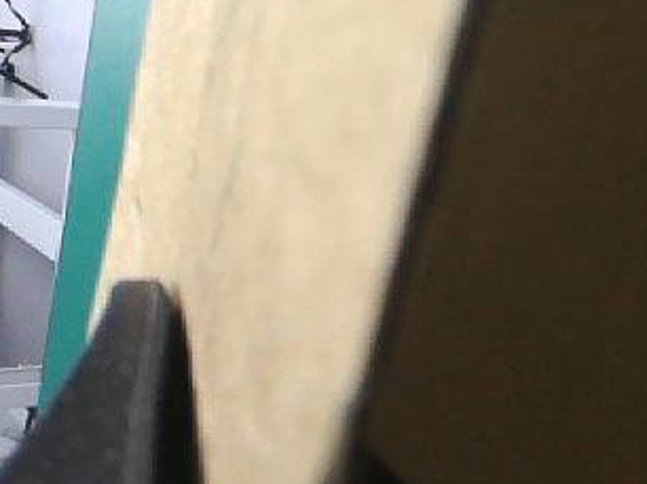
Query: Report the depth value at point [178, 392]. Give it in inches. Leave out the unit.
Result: 3.9
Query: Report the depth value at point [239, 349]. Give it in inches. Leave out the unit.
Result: 3.5
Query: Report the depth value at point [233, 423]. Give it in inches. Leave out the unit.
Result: 3.4
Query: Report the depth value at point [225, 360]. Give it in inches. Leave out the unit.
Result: 3.6
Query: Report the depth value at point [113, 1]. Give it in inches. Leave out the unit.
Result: 16.8
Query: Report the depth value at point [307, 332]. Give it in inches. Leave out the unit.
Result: 3.0
